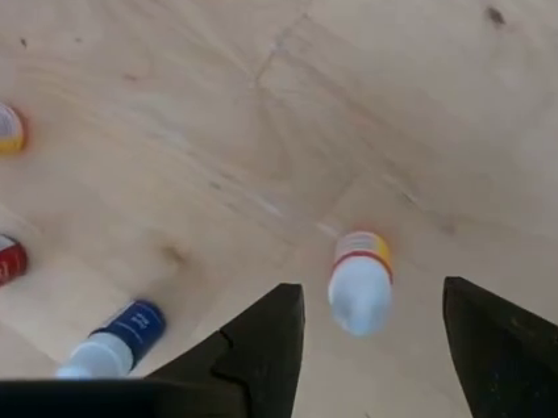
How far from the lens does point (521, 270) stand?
0.465 feet

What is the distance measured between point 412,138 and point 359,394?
103mm

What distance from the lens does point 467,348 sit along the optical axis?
0.275ft

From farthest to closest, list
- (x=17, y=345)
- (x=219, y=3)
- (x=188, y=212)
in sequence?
(x=17, y=345) > (x=188, y=212) > (x=219, y=3)

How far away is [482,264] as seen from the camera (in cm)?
14.3

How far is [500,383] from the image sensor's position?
0.071 m

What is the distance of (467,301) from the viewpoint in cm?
8.3

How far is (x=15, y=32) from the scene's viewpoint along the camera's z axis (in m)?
0.153

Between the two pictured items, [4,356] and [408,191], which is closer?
[408,191]

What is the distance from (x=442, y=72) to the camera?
5.15 inches

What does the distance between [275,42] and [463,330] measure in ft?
0.333

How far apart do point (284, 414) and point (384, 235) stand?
0.261 feet

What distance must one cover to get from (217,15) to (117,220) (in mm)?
80

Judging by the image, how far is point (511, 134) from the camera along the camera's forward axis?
13.1 cm

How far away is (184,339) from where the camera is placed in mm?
170

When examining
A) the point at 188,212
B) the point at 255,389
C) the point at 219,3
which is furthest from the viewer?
the point at 188,212

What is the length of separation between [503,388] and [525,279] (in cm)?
8.8

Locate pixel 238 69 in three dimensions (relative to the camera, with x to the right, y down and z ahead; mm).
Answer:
(-12, -45, 140)

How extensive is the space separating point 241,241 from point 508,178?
9.7 cm

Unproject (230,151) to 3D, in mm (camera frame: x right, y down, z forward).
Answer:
(-16, -19, 148)

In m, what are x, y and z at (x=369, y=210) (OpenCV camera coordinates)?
(0.031, 0.001, 0.144)

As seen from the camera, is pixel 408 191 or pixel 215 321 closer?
pixel 408 191
